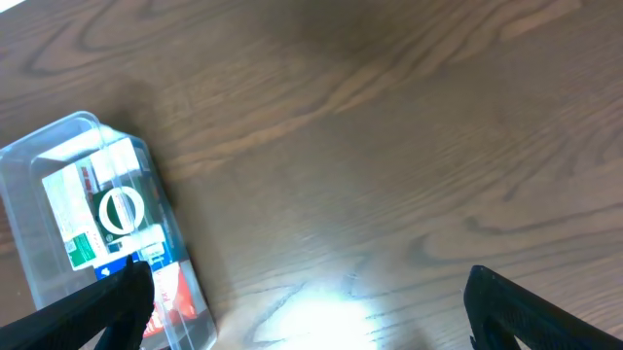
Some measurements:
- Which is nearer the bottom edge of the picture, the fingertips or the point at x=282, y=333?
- the point at x=282, y=333
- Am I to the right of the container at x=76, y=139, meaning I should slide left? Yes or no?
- yes
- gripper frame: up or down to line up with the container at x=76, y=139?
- down
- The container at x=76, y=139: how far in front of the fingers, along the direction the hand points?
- 28.3 cm
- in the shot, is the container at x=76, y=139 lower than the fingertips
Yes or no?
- no
